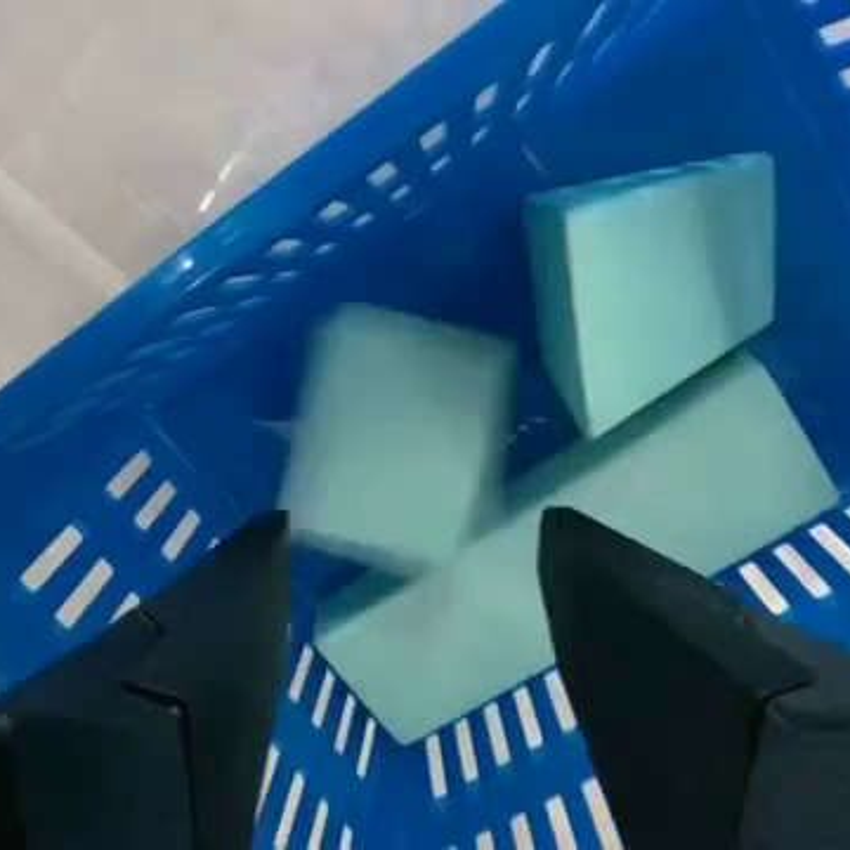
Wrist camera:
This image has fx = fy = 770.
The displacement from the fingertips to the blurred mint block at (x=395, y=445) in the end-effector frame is 0.5 centimetres left, 0.7 centimetres up and 2.3 centimetres forward.
